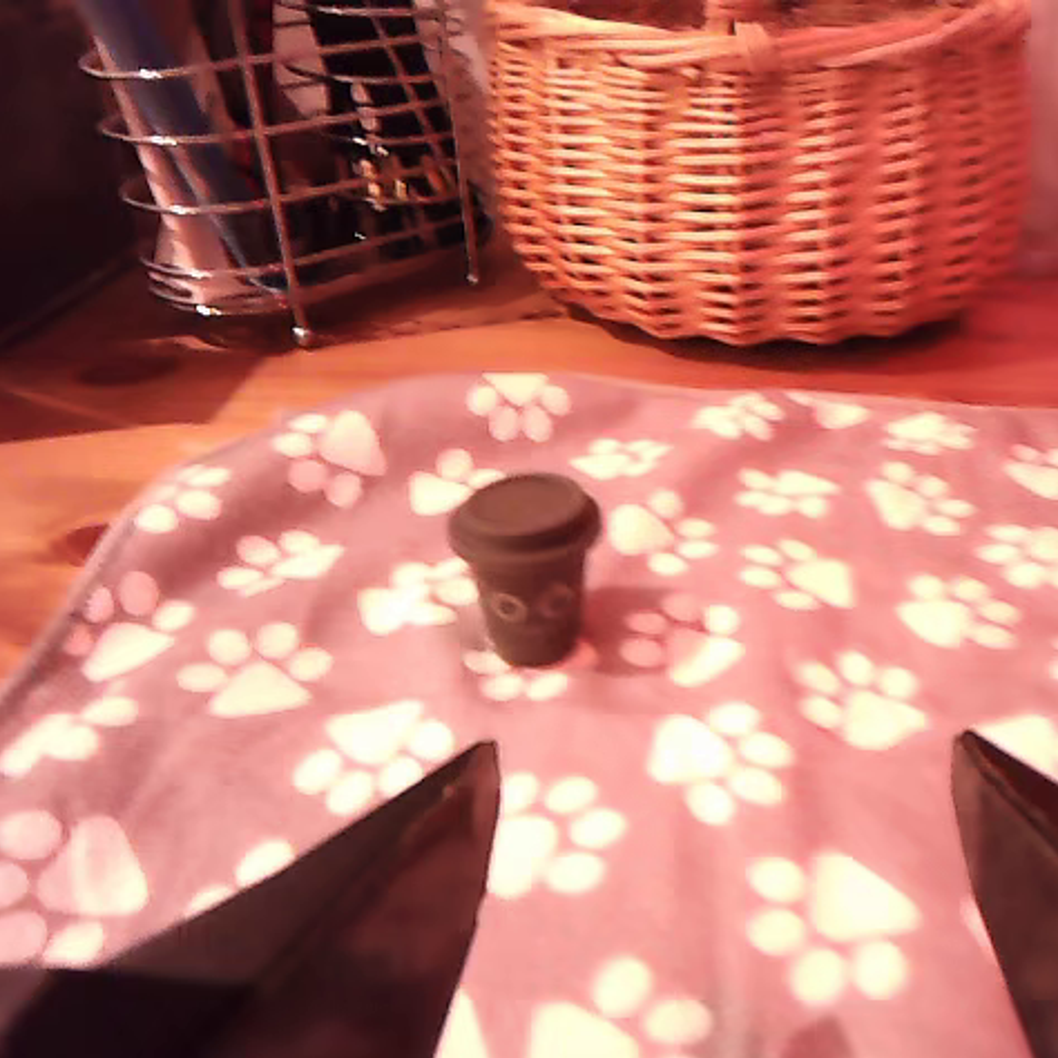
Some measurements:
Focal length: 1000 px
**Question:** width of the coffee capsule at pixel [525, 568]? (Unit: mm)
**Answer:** 29

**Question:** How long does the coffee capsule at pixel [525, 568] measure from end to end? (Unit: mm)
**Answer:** 45

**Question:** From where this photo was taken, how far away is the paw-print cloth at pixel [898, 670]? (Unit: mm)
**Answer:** 252

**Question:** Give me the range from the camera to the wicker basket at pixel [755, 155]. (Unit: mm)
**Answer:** 347

